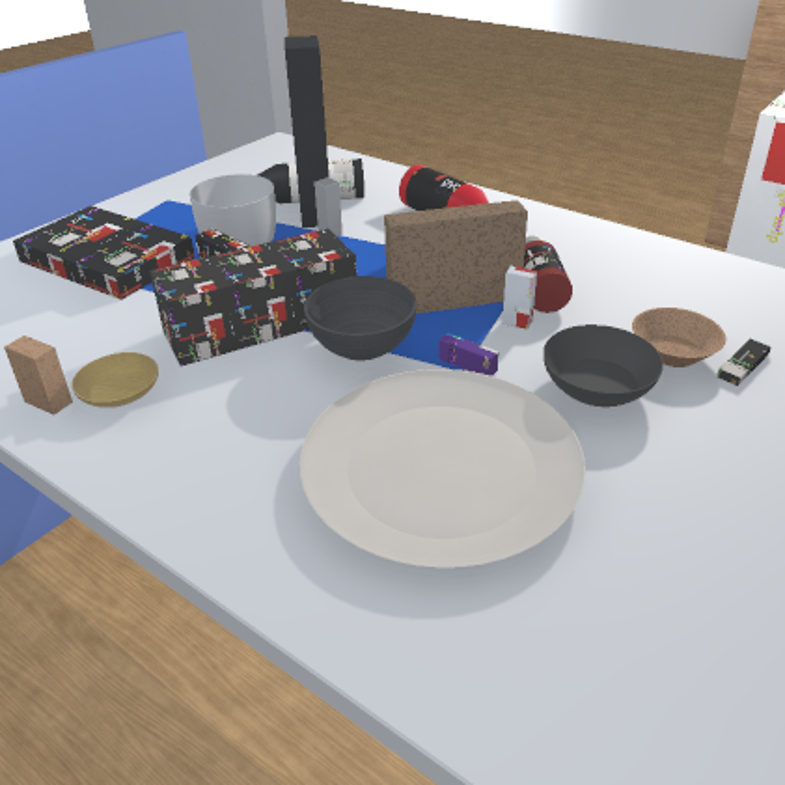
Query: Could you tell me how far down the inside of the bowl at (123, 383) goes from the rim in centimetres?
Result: 1.7 centimeters
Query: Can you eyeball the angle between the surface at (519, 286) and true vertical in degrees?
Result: 1°
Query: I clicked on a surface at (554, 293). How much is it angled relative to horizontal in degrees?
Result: 90°
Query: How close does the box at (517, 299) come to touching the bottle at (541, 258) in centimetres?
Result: 1.4 centimeters
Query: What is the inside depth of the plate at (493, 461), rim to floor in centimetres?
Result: 1.6 centimeters
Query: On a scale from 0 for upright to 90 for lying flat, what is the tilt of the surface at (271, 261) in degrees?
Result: 90°
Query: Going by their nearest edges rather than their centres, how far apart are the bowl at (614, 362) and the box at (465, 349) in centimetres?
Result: 4.8 centimeters
